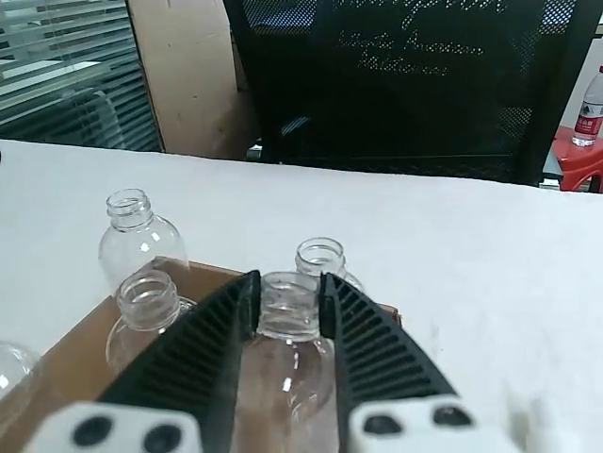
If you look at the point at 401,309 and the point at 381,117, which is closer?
the point at 401,309

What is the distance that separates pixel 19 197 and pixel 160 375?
0.474 metres

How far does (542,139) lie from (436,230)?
348mm

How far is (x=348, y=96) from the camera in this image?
659 millimetres

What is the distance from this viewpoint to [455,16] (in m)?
0.543

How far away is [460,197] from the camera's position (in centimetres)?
46.4

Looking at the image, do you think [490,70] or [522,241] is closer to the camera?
[522,241]

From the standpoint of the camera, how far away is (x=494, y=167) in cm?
69.5

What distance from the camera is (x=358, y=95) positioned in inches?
25.75

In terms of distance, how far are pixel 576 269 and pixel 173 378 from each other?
1.206 feet

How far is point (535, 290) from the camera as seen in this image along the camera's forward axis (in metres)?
0.337

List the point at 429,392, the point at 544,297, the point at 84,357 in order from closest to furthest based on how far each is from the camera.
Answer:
1. the point at 429,392
2. the point at 84,357
3. the point at 544,297

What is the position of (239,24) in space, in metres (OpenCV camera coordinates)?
(-0.103, -0.296, 0.623)

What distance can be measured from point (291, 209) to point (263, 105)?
12.75 inches

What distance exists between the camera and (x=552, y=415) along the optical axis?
0.792ft

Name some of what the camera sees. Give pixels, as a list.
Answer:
- cardboard box (86, 331)
- clear bottle (285, 362)

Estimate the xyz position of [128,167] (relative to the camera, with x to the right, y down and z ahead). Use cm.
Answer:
(-22.7, -7.4, 53.4)

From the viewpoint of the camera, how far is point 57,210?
0.437 meters
